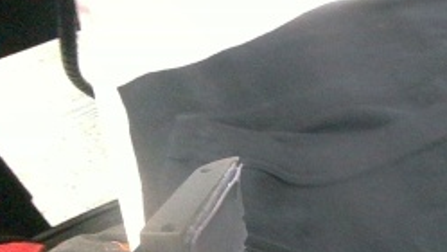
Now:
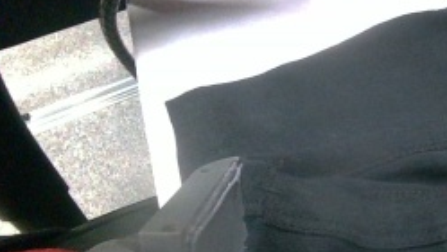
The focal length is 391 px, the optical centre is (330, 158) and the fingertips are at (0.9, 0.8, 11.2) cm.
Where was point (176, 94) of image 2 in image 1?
[128, 80]
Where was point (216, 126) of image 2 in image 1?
[164, 102]
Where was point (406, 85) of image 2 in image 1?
[331, 58]
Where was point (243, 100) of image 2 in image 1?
[190, 80]
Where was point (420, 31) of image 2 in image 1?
[344, 15]
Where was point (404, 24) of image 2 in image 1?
[331, 9]
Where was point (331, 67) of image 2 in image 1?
[266, 49]
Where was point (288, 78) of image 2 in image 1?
[228, 60]
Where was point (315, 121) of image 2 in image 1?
[253, 91]
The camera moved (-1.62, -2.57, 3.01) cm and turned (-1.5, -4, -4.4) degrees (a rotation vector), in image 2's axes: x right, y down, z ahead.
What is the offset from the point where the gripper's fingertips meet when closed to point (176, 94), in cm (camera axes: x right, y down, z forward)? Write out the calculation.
Match in image 1: (128, 80)
Lens distortion: small
Without the rotation = (128, 80) rotated by (1.5, 4, 4.4) degrees = (167, 58)
Parallax in y = 58 - 94 = -36 px
Pixels from centre = 58 - 158 = -100 px
Depth = (focal length * move down - pixels from centre * move ahead) / parallax = (391 * (-2.57) - (-100) * 3.01) / (-36) = (-1004.87 - (-301)) / (-36) = -703.87 / (-36) = 19.6 cm
Right of the camera = (x - centre x) * depth / focal length = (176 - 330) * 19.6 / 391 = -7.7 cm
Down from the camera = (y - centre y) * depth / focal length = (94 - 158) * 19.6 / 391 = -3.2 cm
Offset = (right, down, depth) - fingertips = (-7.7, -3.2, 19.6) - (0.9, 0.8, 11.2) = (-8.6, -4.0, 8.4) cm
Would the fingertips close on that exact spot? no
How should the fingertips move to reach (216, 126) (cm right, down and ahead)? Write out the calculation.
Match in image 1: (164, 102)
Lens distortion: small
Without the rotation = (164, 102) rotated by (1.5, 4, 4.4) degrees = (200, 82)
Parallax in y = 82 - 126 = -44 px
Pixels from centre = 82 - 158 = -76 px
Depth = (focal length * move down - pixels from centre * move ahead) / parallax = (391 * (-2.57) - (-76) * 3.01) / (-44) = (-1004.87 - (-228.76)) / (-44) = -776.11 / (-44) = 17.6 cm
Right of the camera = (x - centre x) * depth / focal length = (216 - 330) * 17.6 / 391 = -5.1 cm
Down from the camera = (y - centre y) * depth / focal length = (126 - 158) * 17.6 / 391 = -1.4 cm
Offset = (right, down, depth) - fingertips = (-5.1, -1.4, 17.6) - (0.9, 0.8, 11.2) = (-6.0, -2.2, 6.4) cm
Would the fingertips close on that exact spot? no
